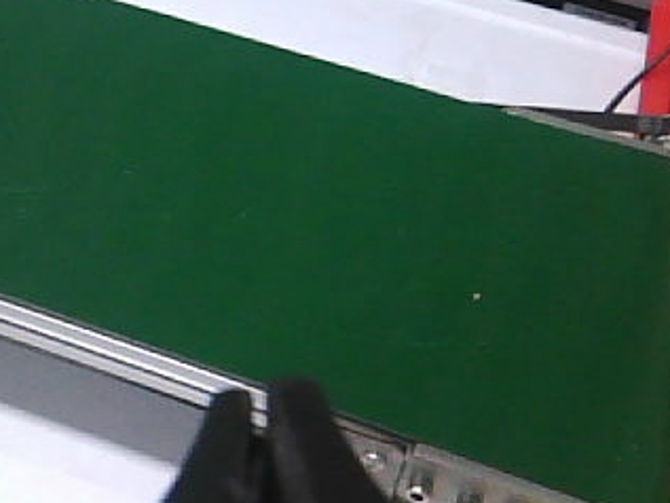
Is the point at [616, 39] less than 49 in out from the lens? yes
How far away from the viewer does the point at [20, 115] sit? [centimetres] 37
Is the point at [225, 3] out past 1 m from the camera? no
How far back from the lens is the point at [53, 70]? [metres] 0.39
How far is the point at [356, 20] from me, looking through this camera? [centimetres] 54
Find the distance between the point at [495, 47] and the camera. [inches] 21
